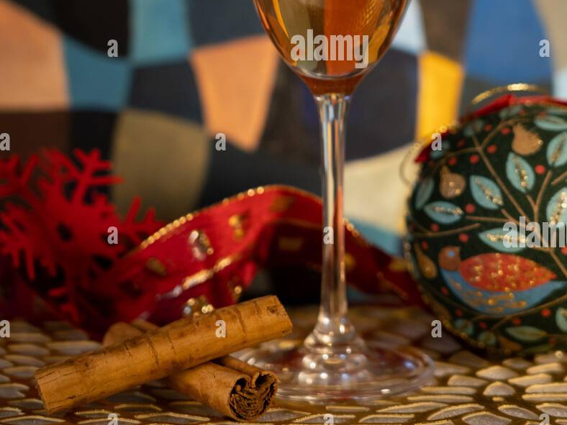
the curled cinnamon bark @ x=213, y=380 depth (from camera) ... 629 millimetres
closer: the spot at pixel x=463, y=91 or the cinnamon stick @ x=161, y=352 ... the cinnamon stick @ x=161, y=352
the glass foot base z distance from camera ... 655 millimetres
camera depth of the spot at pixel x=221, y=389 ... 624 millimetres
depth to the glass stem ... 663 millimetres
